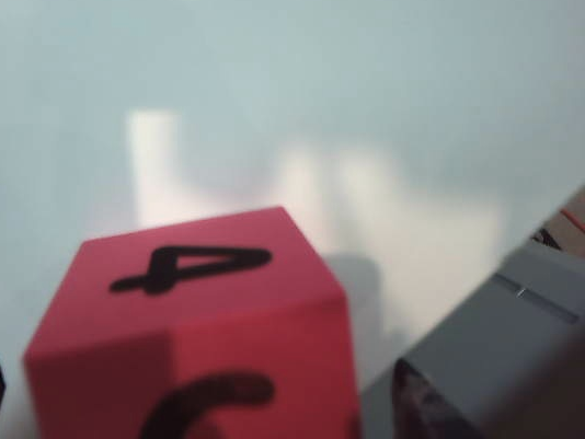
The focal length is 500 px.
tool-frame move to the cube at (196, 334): Right 0.2 cm, then up 2.0 cm, then back 0.9 cm.
